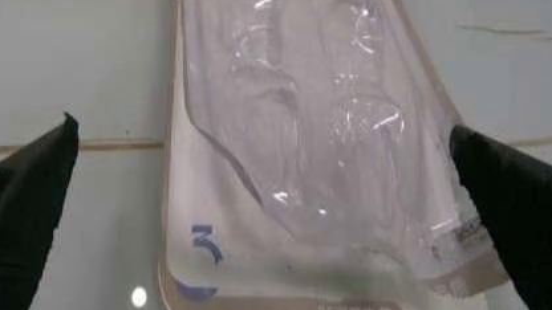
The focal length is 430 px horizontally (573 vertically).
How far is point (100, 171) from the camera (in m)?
0.146
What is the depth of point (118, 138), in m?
0.153
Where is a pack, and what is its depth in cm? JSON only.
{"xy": [309, 97], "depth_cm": 17.1}
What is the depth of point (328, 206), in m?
0.149
